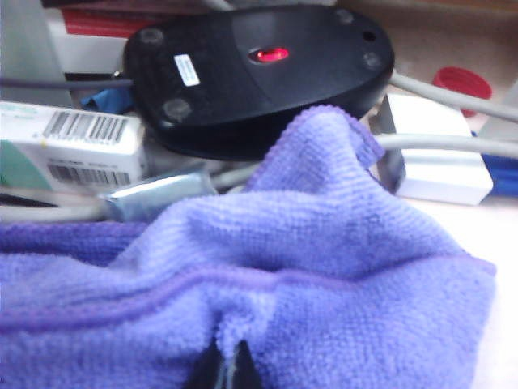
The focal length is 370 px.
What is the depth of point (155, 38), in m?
0.136
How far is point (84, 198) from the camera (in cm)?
13.8
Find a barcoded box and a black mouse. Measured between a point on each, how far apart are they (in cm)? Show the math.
Barcoded box: at (69, 146), depth ≈ 12.2 cm
Black mouse: at (259, 68), depth ≈ 13.7 cm
Offset across the image ≈ 7.0 cm
Depth offset = 13.7 - 12.2 = 1.5 cm
Total distance = √(offset across the image² + depth offset²) = √(7.0² + 1.5²) = 7.2 cm
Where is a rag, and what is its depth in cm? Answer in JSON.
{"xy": [267, 268], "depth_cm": 10.7}
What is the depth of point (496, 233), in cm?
15.8
